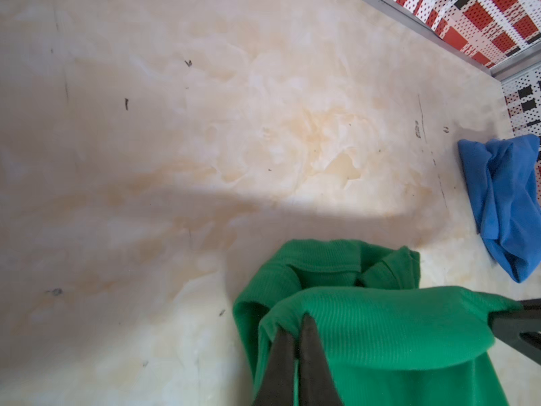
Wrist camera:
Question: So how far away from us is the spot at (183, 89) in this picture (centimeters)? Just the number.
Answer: 15.5

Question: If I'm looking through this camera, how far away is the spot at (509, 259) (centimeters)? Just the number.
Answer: 28.9

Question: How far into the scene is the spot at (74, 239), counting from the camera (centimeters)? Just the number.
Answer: 12.2

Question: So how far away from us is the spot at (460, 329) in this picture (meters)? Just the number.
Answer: 0.114

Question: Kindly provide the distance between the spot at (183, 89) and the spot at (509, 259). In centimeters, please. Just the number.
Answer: 44.1

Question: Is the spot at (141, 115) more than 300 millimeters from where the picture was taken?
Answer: no

